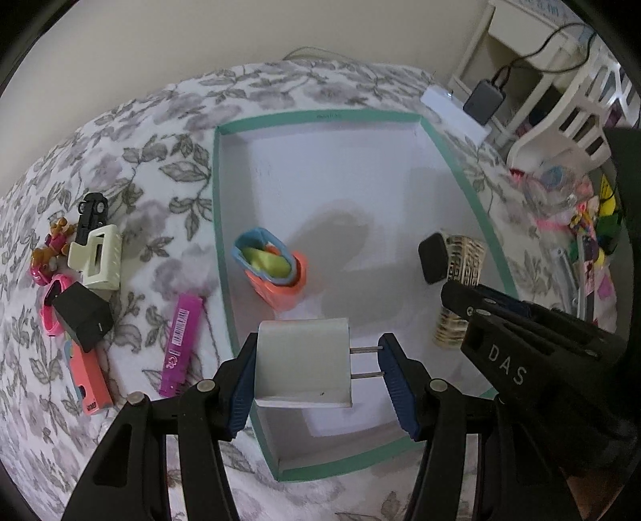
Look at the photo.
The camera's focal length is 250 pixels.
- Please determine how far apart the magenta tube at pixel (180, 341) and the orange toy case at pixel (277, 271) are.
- 0.100 metres
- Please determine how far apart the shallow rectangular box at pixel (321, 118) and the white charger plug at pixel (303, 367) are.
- 0.231 metres
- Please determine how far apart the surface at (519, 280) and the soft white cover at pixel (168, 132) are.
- 0.440 metres
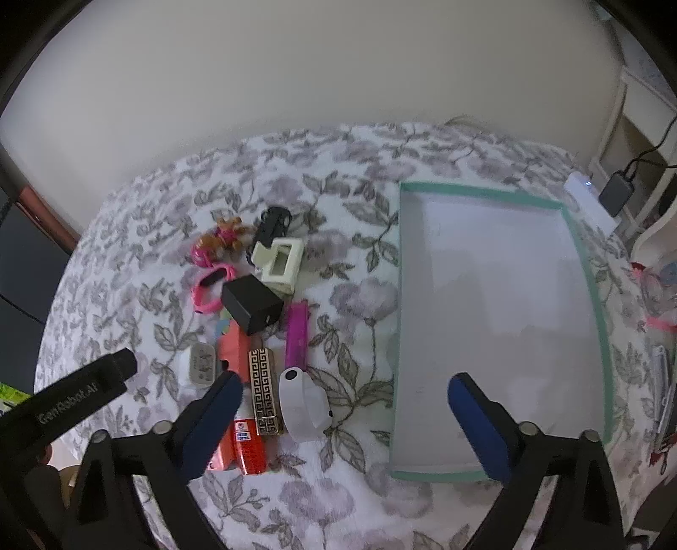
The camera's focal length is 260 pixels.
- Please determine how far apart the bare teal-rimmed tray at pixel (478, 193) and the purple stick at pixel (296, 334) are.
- 0.261 metres
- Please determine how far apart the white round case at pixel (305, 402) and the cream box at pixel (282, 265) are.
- 0.141 metres
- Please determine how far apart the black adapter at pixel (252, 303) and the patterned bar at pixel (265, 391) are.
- 0.080 metres
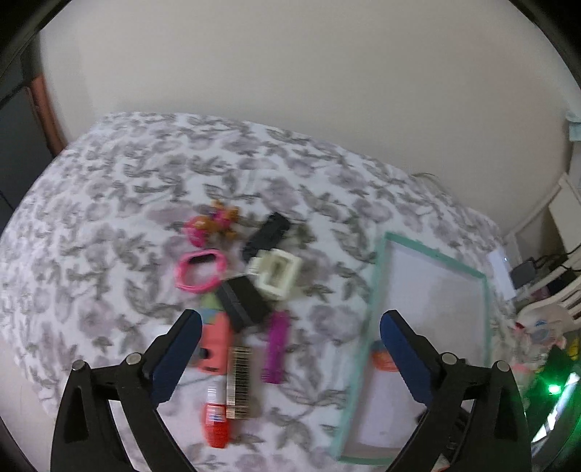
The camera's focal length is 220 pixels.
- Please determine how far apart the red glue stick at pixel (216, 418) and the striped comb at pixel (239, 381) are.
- 0.048 metres
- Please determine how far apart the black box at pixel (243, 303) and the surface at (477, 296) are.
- 0.387 metres
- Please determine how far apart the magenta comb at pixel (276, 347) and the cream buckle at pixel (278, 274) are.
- 0.080 metres
